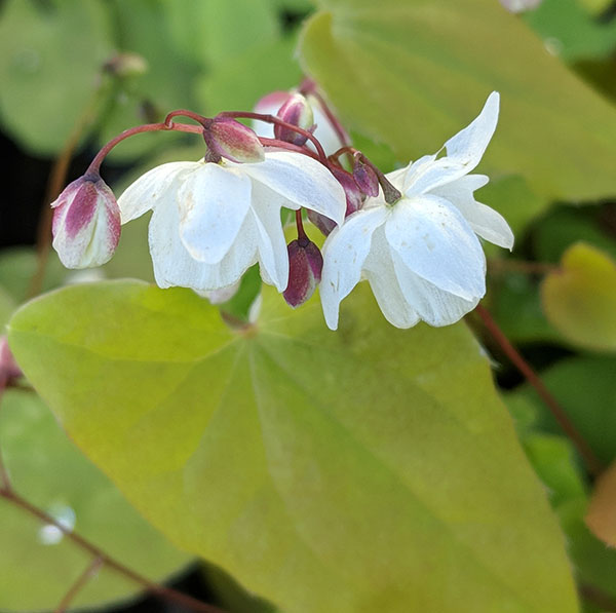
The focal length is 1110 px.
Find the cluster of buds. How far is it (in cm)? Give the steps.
Pixel: (314, 183)
Endpoints: (62, 195), (508, 229)
Span in pixels = sqrt((508 - 62)^2 + (229 - 195)^2) = 447 px
Physical span: about 3.2 cm
Distance = focal length * physical span / span in pixels = 1110 * 3.2 / 447 = 7.9 cm
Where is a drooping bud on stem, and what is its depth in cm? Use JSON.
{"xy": [85, 223], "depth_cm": 7.9}
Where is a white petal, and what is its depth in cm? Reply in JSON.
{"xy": [346, 258], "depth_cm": 7.6}
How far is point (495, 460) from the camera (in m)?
0.091
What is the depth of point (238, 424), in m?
0.094
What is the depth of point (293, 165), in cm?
7.7
